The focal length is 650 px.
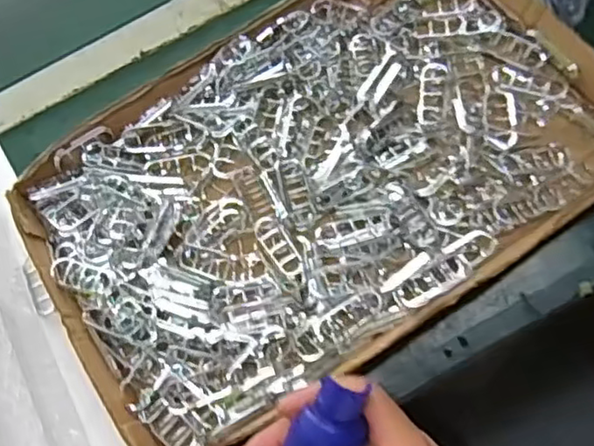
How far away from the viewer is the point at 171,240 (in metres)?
0.487

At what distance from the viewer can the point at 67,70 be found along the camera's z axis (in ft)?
1.837

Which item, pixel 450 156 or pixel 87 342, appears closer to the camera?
pixel 87 342

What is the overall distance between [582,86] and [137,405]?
40.4cm

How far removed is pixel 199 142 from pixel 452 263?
0.213 m

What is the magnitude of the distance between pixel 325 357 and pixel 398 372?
0.058m

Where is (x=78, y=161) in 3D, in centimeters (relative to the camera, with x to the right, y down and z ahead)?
(-17.7, -5.0, 50.5)

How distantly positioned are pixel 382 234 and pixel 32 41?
0.658 m

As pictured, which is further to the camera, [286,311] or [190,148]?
[190,148]

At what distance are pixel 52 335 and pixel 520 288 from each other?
0.348 meters

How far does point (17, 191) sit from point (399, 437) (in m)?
0.331

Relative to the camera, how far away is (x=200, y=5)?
57.9 cm

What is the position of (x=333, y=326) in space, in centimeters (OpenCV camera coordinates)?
(2.4, 7.1, 45.4)

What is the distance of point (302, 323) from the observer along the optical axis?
18.06 inches

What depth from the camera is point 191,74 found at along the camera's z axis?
1.711 feet

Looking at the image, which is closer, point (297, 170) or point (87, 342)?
point (87, 342)

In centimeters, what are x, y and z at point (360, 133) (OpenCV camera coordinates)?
(4.8, -7.0, 51.2)

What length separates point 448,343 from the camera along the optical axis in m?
0.471

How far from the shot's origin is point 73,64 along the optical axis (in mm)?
560

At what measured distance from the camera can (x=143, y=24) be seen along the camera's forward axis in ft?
1.867

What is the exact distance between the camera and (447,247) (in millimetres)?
482
